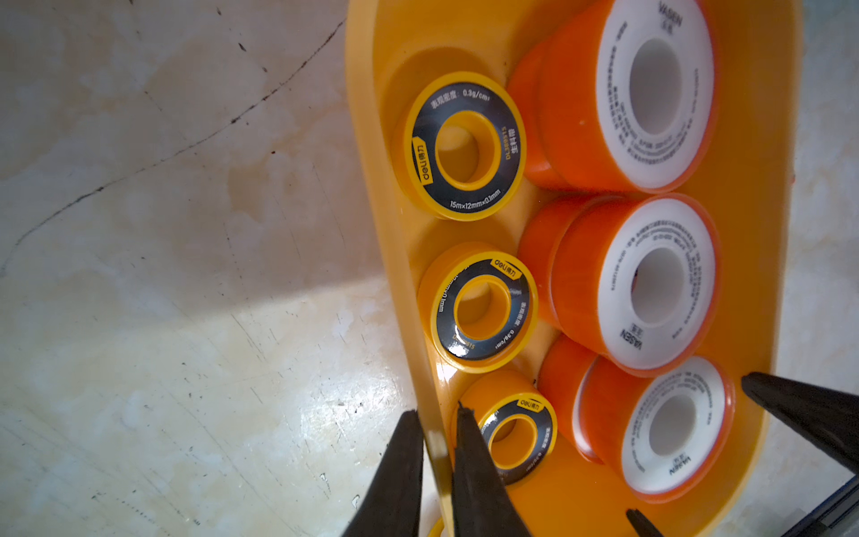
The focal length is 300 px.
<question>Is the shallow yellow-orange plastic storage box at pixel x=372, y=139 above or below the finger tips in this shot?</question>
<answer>above</answer>
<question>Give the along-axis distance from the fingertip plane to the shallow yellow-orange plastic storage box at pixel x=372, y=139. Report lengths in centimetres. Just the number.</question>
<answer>0.7</answer>
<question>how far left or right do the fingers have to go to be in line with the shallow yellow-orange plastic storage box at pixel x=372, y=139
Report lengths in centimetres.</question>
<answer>left by 1.3</answer>
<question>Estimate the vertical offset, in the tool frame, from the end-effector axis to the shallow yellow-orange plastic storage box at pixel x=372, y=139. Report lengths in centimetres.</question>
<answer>up by 8.0</answer>
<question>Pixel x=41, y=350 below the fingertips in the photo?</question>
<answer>no</answer>
